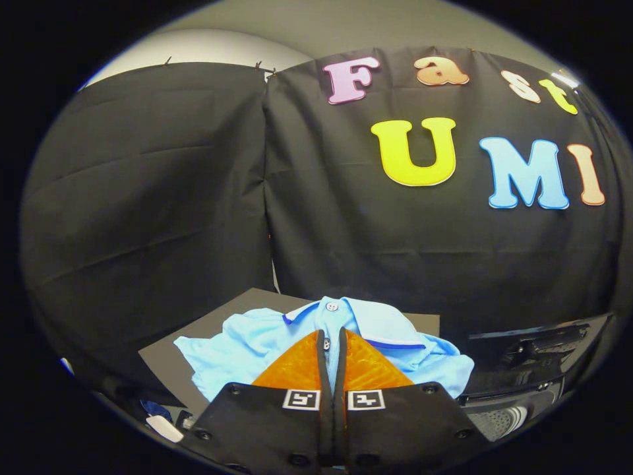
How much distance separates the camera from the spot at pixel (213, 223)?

0.737m from the camera.

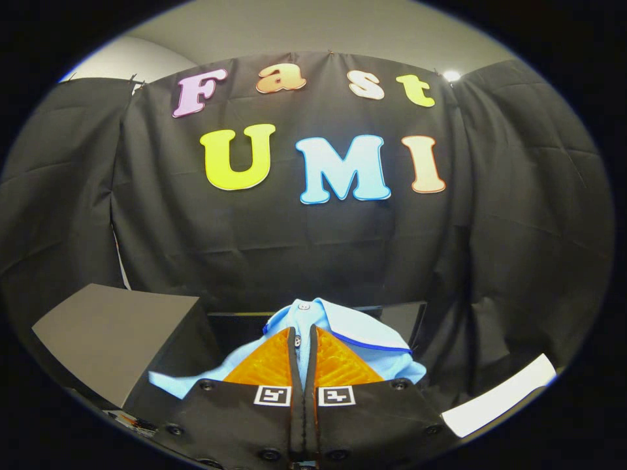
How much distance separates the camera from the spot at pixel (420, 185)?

0.789m from the camera.

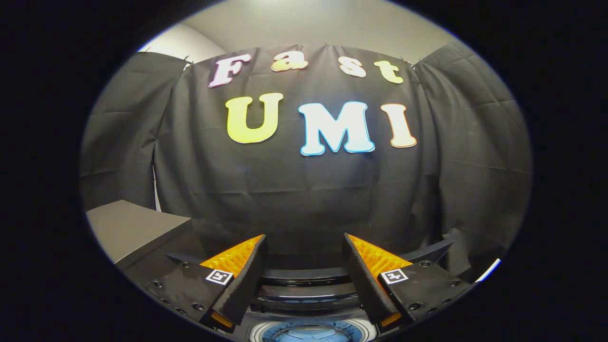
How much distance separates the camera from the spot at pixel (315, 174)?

0.712m from the camera.

